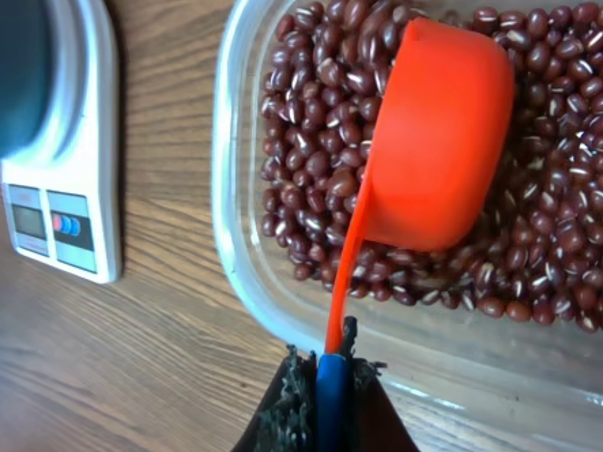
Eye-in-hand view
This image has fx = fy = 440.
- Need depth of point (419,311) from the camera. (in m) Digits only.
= 0.182
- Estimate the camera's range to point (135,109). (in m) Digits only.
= 0.304
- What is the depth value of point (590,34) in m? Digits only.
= 0.107
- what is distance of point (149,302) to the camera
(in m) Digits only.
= 0.308
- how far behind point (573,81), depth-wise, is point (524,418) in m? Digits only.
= 0.047
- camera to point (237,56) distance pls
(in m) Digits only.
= 0.134
